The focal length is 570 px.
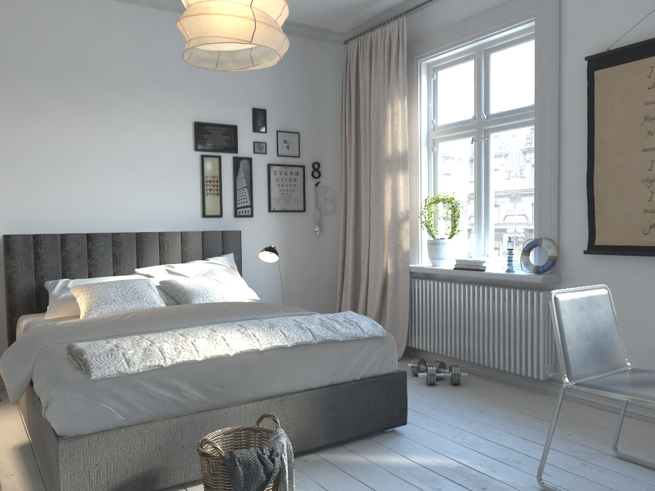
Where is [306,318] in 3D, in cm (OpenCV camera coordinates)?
(-11, 32, 291)

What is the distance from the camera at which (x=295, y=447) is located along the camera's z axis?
2.57 m

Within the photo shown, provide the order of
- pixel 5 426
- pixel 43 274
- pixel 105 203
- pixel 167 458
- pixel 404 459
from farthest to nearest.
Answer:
pixel 105 203 > pixel 43 274 > pixel 5 426 > pixel 404 459 > pixel 167 458

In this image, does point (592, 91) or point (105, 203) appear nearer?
point (592, 91)

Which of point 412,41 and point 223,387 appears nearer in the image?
point 223,387

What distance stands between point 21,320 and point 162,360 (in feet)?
5.98

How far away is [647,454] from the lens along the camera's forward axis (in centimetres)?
261

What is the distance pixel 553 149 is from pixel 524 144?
37 centimetres

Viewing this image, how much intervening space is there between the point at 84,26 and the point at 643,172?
377 cm

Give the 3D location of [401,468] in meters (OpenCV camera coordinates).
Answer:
(0.32, 0.94, 2.49)

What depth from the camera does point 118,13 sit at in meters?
4.18

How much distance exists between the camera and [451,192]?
14.5ft

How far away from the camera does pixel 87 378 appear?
2.11m

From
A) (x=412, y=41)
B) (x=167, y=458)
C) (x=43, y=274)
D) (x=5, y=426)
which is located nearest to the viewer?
(x=167, y=458)

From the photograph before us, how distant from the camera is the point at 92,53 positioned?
4.09 m

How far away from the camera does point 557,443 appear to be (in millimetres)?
2753

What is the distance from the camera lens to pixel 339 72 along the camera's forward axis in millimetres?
5254

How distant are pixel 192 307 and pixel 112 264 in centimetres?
113

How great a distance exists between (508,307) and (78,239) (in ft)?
9.65

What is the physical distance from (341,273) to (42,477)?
2.95 metres

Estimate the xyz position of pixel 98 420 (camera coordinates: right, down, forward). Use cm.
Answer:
(-85, 61, 211)

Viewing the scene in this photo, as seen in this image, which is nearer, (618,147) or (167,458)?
(167,458)

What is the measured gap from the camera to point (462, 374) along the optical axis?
3.79 m
